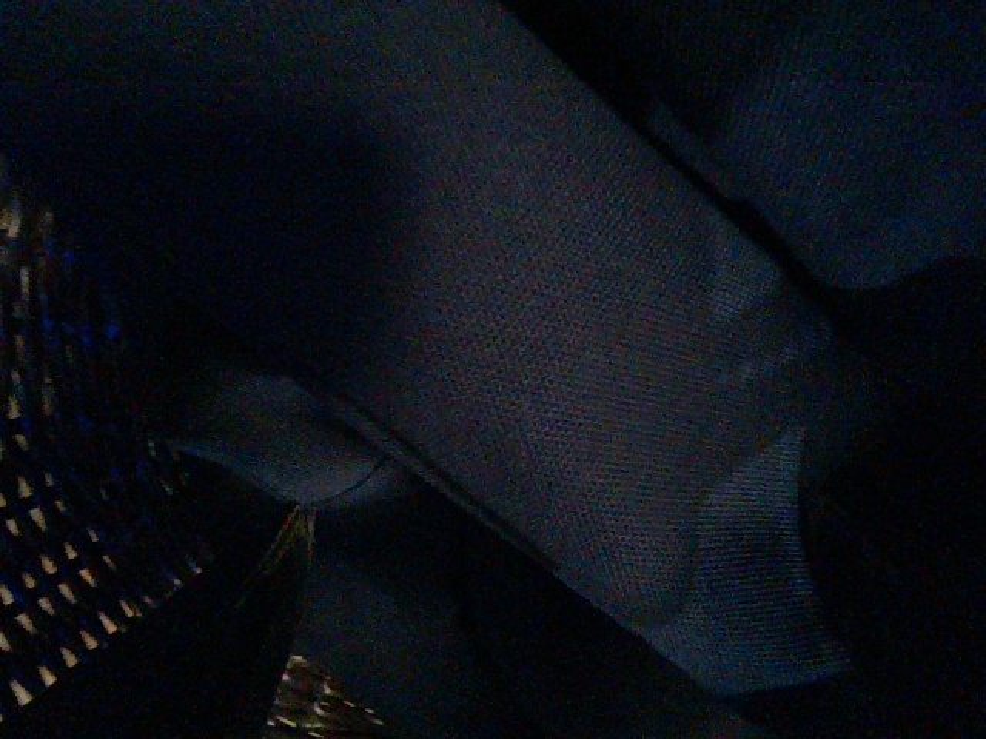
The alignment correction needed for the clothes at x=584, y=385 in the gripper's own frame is 3 mm right and 32 mm up.
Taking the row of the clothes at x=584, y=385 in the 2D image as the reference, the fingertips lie below it.
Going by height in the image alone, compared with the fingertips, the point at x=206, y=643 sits lower.
